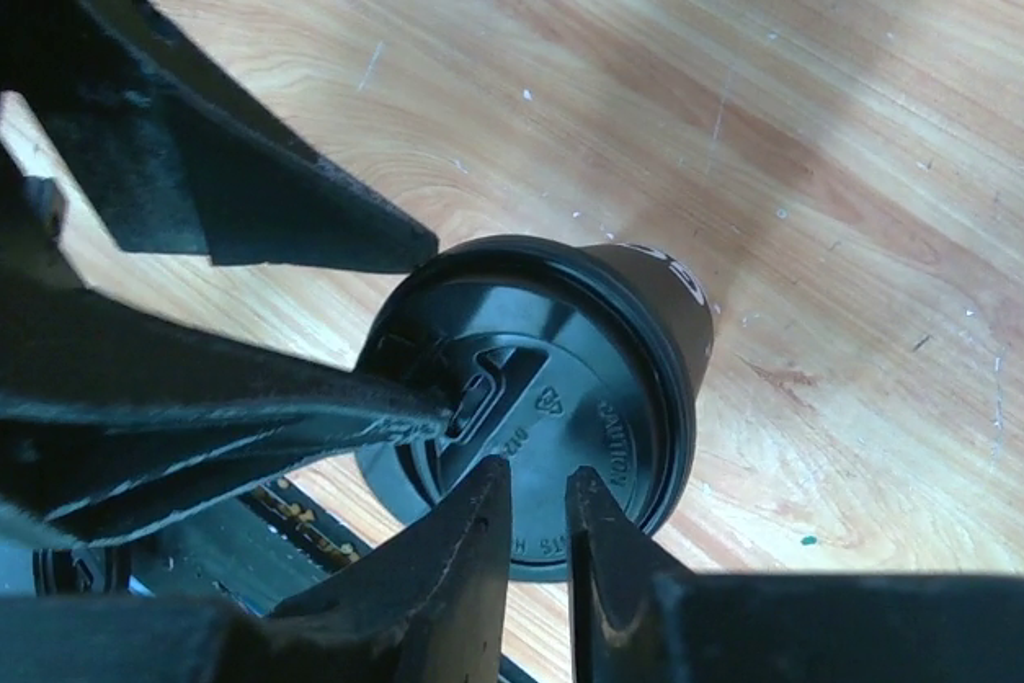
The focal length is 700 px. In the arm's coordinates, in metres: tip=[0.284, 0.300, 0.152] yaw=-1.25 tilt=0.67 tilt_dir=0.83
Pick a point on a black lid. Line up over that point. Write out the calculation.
Black lid: at (521, 327)
Spot straight below the gripper: (569, 441)
Offset right in the picture ≈ -0.010 m
Offset up in the picture ≈ 0.028 m
Picture right, in the arm's axes = (cos(yaw), sin(yaw)) = (cos(-1.25), sin(-1.25)) = (0.315, -0.949)
Picture up, in the arm's axes = (-sin(yaw), cos(yaw)) = (0.949, 0.315)
Move = offset right · picture right + offset up · picture up = -0.010 · (0.315, -0.949) + 0.028 · (0.949, 0.315) = (0.023, 0.018) m
Target = tip + move = (0.284, 0.300) + (0.023, 0.018) = (0.307, 0.318) m
Distance to move = √(0.023² + 0.018²) = 0.029 m
Lined up before the move (within 0.02 m)? 0.029 ≥ 0.02, so no
